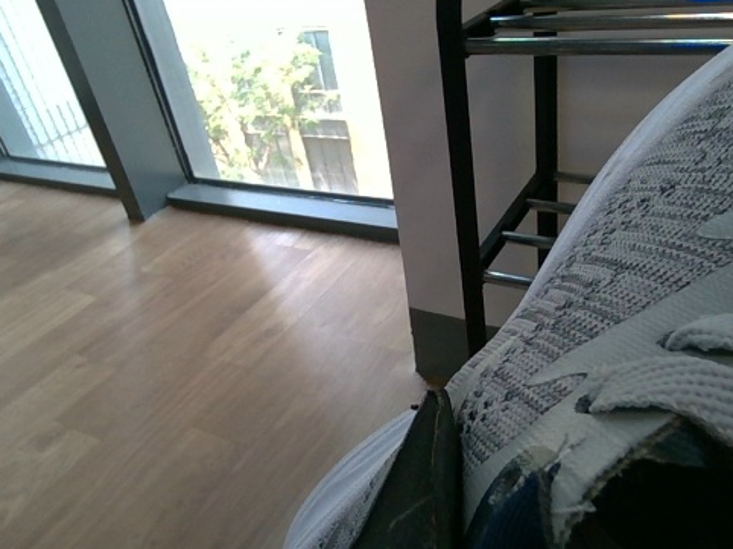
nearest to cam (pixel [119, 504]|pixel [682, 157]) ... pixel [682, 157]
range to pixel [552, 20] (meters) ... 0.433
distance pixel [682, 157] to pixel [596, 519] (meters) ... 0.068
viewer distance to pixel [596, 519] (meters) ... 0.065
far object pixel [561, 505] vs pixel [207, 414] ... pixel [207, 414]
pixel [137, 447] depth from viewpoint (meters) ... 1.065
